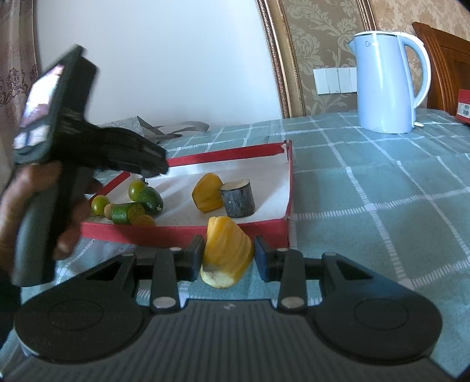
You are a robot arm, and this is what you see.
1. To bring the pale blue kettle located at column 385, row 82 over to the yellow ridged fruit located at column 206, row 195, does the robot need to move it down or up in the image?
Down.
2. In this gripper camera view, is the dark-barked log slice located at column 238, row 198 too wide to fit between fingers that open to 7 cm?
No.
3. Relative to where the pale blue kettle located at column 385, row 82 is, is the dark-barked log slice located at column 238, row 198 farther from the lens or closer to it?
Closer.
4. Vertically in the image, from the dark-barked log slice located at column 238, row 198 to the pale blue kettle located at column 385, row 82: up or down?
Up.
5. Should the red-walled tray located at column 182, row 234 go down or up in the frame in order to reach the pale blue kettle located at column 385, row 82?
Up.
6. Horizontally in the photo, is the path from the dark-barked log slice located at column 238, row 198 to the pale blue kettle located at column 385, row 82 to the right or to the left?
Right.
